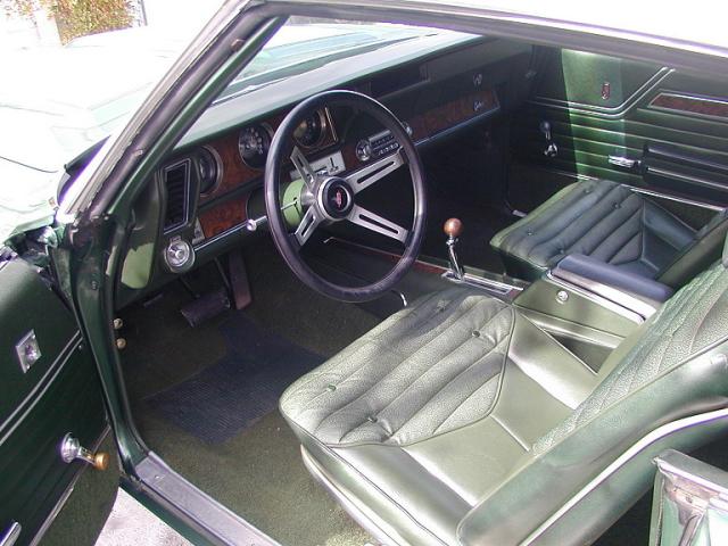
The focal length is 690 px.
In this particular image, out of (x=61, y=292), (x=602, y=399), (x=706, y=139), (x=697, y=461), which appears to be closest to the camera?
(x=697, y=461)

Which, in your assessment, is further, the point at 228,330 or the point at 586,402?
the point at 228,330

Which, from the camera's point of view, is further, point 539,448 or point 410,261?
point 410,261

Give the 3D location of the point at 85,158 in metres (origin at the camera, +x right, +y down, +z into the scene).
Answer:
(-0.64, -0.26, 1.60)

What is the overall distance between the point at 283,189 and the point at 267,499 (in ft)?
2.95

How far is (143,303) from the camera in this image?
245cm

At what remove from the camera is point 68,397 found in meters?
1.55

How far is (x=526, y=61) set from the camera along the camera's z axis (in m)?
2.99

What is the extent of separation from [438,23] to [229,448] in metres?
1.62

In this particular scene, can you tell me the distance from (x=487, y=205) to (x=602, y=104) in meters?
0.74

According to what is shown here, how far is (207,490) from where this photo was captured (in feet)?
6.64

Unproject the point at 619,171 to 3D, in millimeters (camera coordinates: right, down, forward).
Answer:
(1096, -437, 2967)

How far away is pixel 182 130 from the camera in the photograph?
1.35 m

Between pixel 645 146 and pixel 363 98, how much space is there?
4.90ft

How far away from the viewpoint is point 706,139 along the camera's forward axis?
8.68 ft

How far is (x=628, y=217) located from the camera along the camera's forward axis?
2.60 meters

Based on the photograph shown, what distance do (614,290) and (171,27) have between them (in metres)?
1.73

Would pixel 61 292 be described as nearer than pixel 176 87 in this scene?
No

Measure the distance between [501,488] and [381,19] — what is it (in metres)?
0.74

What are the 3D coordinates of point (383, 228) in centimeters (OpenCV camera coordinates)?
(6, -14, 210)

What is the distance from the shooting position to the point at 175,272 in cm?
198

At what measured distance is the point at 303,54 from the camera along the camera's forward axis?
240 centimetres

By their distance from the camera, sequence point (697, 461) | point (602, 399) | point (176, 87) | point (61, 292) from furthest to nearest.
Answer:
point (61, 292) > point (176, 87) > point (602, 399) > point (697, 461)
